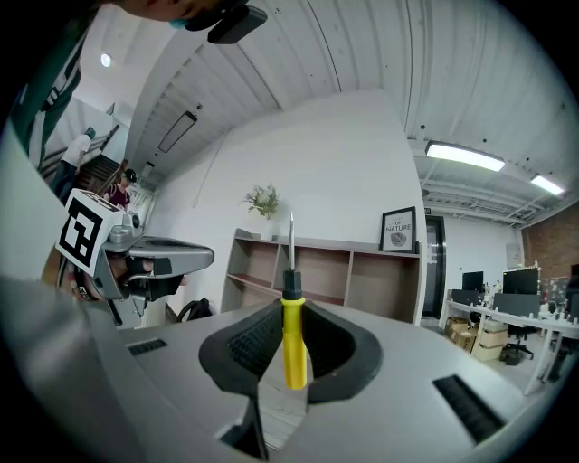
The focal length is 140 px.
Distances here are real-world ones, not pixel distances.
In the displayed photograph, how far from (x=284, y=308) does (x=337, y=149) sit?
3.291 feet

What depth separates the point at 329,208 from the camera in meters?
0.73

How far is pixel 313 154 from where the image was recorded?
88.4 cm

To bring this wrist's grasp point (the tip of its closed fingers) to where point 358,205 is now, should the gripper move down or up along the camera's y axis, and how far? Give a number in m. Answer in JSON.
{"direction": "up", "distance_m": 0.195}

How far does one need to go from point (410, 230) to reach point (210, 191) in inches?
66.71

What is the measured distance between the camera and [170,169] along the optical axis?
107.60 inches

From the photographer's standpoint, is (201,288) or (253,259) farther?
(201,288)

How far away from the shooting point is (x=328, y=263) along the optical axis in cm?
66.4

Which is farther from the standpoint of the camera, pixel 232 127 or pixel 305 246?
pixel 232 127

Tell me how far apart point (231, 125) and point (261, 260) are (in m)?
2.12

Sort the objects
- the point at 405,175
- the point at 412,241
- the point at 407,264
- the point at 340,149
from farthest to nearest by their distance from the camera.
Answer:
the point at 340,149 > the point at 405,175 > the point at 407,264 > the point at 412,241

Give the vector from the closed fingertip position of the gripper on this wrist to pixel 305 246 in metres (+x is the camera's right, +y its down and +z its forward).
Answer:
(0.068, 0.008, 0.487)

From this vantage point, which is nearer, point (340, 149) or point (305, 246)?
point (305, 246)

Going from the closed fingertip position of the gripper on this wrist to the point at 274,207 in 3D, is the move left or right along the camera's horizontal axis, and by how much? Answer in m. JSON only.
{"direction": "left", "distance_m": 0.093}

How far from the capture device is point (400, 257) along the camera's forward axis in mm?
445

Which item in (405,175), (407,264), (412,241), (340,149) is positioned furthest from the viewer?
(340,149)

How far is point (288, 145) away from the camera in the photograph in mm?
1020

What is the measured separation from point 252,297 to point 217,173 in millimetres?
1391

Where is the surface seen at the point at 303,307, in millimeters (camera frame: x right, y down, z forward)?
(10, 59, 100)

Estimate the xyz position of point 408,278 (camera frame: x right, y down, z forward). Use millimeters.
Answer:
(509, 199, 467)

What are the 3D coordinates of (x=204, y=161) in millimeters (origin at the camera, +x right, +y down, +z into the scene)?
(-1343, -1092, 1731)

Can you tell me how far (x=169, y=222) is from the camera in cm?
169.6

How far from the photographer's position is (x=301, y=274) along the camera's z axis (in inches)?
27.76

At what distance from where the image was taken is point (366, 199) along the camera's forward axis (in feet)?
2.16

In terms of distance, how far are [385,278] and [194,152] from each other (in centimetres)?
350.4

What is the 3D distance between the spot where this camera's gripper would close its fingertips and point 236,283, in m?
0.81

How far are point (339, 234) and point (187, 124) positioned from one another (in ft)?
7.26
